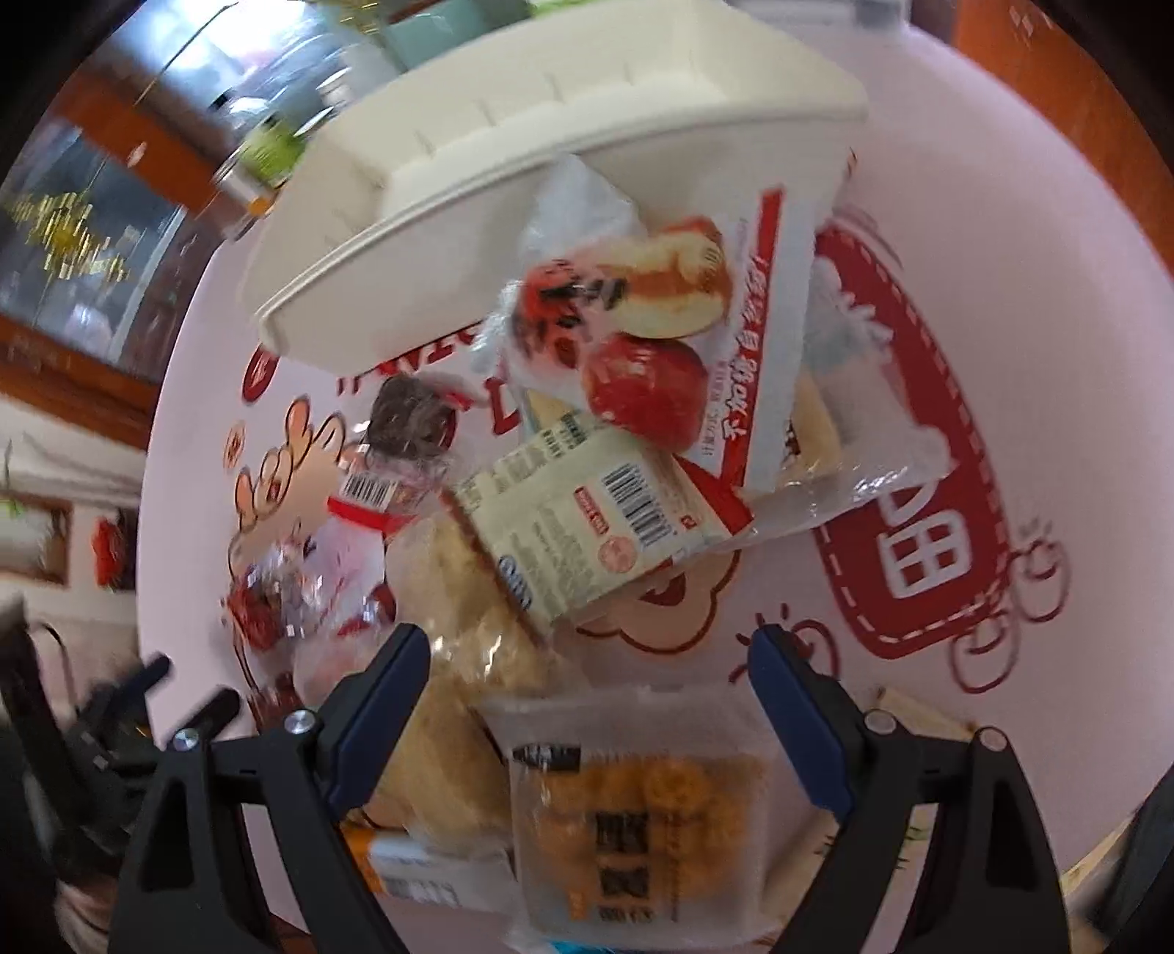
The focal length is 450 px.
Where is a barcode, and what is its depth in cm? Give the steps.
Position in the image: (625, 481)
Edge pixels: (617, 468), (658, 542)
Size in pixels = sqrt((658 - 617)^2 + (542 - 468)^2) = 85 px
Real size: about 2.6 cm
Distance from the camera = focal length * real size / size in pixels = 450 * 2.6 / 85 = 13.8 cm
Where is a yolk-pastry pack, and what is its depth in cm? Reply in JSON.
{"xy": [637, 793], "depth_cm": 11.2}
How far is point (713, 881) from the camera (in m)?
0.104
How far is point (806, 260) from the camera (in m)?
0.109
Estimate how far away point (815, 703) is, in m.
0.077
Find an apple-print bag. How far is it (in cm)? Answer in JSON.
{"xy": [670, 332], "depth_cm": 11.4}
